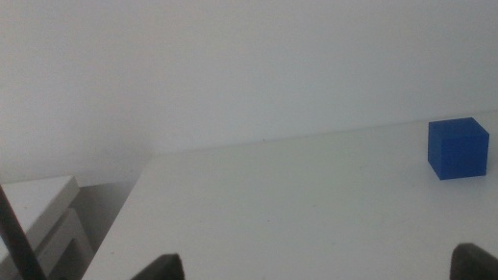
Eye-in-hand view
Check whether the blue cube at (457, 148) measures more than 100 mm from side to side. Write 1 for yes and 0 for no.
0
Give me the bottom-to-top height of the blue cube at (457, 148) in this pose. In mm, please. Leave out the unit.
53
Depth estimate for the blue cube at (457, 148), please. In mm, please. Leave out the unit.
475
